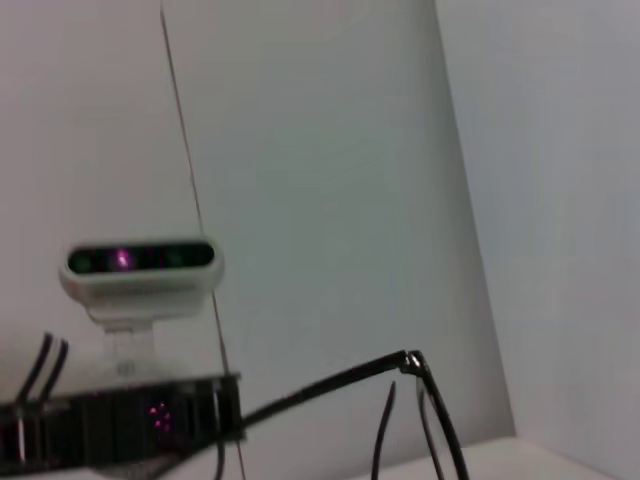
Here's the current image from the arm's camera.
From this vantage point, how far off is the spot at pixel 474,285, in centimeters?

84.4 cm

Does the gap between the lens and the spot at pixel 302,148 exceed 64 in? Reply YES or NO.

NO

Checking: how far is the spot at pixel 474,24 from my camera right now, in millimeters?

720 mm

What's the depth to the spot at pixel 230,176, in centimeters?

71.6 cm

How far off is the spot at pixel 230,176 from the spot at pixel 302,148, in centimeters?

9.6 cm

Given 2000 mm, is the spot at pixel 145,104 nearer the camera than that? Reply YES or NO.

YES

